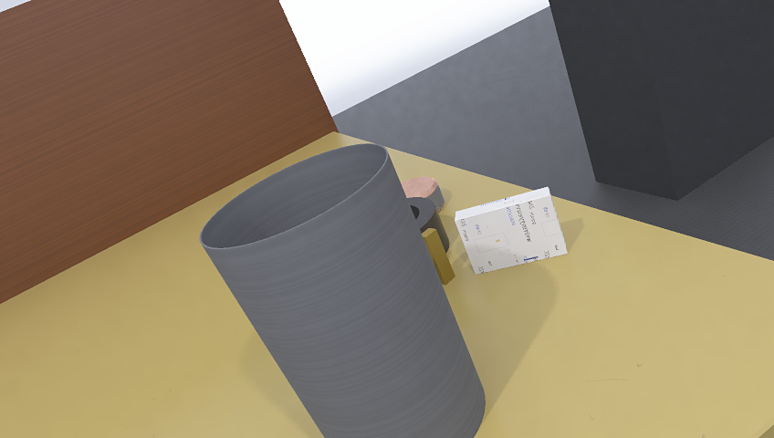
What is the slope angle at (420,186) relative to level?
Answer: 0°
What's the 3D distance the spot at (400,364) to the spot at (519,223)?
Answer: 23.3 centimeters
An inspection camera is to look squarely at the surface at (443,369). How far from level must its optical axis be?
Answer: 1°
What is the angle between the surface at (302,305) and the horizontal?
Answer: 89°
